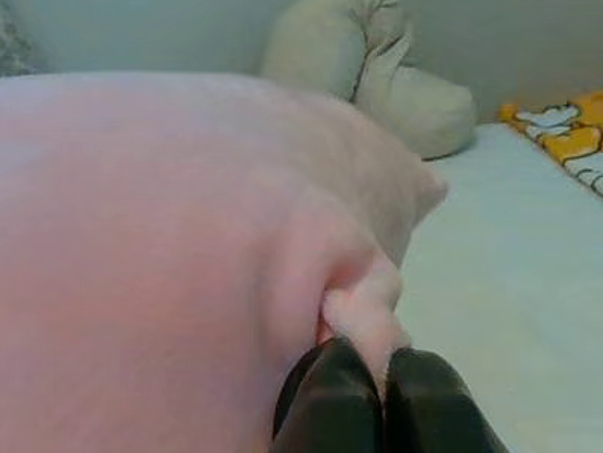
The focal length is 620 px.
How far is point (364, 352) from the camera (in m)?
0.092
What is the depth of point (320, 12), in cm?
95.3
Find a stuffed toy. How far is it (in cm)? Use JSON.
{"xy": [362, 56], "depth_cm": 97.3}
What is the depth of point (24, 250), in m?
0.105
